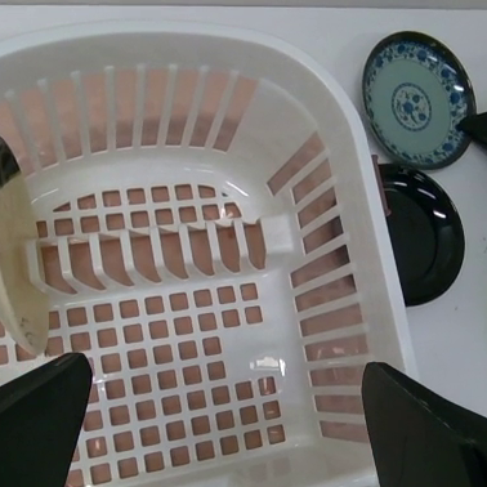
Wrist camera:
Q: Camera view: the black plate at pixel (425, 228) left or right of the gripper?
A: right
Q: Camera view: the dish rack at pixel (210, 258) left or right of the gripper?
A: left
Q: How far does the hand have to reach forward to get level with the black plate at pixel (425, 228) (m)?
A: ~0.32 meters
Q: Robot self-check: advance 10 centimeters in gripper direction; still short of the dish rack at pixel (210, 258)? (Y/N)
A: Y
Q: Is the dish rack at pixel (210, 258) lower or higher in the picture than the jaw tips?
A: higher
